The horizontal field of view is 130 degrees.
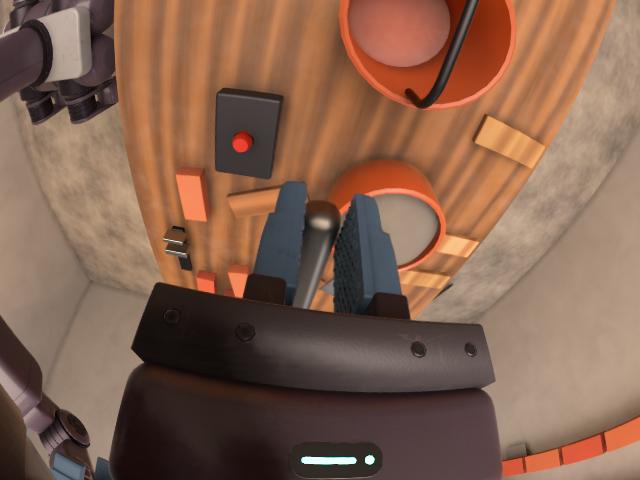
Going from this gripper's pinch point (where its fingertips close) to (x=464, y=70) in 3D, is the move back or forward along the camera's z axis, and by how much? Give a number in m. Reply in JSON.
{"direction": "forward", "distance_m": 0.097}

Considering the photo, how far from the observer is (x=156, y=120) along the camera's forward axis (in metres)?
0.365

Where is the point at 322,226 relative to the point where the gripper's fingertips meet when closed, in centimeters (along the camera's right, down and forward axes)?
(0.0, 0.3, -0.4)

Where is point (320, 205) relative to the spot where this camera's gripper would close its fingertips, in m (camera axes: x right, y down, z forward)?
(-0.001, -0.007, -0.001)

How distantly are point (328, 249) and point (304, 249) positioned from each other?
0.47 inches

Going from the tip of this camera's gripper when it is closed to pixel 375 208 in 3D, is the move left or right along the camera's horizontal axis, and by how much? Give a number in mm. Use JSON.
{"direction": "right", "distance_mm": 22}

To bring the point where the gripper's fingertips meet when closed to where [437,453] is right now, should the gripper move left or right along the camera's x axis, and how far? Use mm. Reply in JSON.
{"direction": "right", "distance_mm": 25}

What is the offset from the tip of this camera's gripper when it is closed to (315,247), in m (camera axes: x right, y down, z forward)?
(-0.003, 0.013, 0.005)

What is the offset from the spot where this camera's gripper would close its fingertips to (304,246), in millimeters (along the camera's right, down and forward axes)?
(-8, 13, 6)

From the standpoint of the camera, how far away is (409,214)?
0.371m

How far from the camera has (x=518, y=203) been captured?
1.385 meters

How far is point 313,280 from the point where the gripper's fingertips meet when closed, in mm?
42

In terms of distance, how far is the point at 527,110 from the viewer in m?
0.324

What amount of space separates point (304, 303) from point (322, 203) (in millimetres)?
73

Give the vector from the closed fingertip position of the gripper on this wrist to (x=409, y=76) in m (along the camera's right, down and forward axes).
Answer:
(0.100, -0.175, 0.141)

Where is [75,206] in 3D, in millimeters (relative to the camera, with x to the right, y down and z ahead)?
(-1767, -242, 1495)

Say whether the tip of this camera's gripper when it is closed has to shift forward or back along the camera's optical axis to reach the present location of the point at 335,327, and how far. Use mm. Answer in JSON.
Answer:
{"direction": "back", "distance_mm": 65}

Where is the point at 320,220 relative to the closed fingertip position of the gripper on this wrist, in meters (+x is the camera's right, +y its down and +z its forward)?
(-0.001, 0.001, -0.004)

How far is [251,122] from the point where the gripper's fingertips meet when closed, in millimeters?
279

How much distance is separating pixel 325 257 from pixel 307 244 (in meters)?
0.014
